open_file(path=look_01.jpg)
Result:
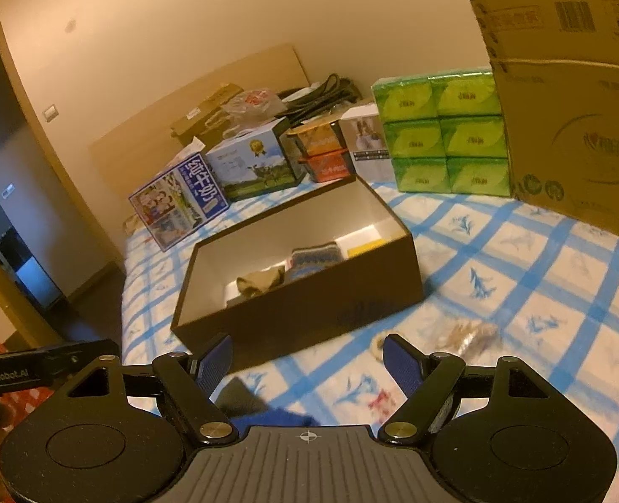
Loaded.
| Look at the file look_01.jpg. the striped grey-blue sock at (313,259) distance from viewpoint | 55 centimeters |
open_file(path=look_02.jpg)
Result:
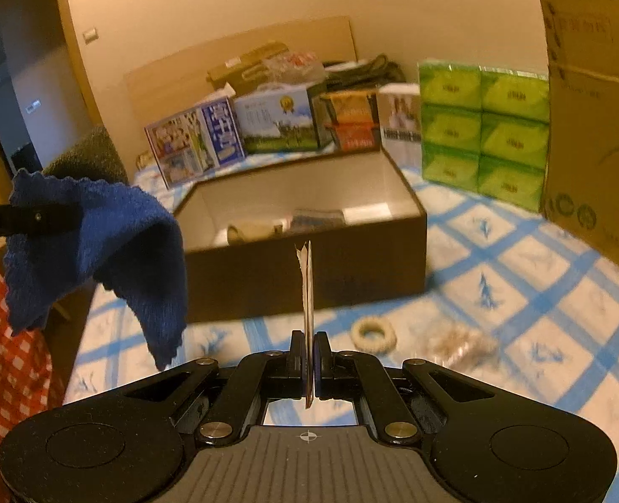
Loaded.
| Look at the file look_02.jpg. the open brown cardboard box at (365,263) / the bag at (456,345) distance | 13 centimeters |
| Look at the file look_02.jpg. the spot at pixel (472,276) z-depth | 38 centimeters |
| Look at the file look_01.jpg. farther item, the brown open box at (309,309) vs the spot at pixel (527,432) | The brown open box at (309,309) |
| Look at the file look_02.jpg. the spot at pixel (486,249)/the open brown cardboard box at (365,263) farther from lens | The spot at pixel (486,249) |
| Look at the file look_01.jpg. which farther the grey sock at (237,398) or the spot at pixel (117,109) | The spot at pixel (117,109) |
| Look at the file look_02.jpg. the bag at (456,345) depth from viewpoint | 28 centimeters |
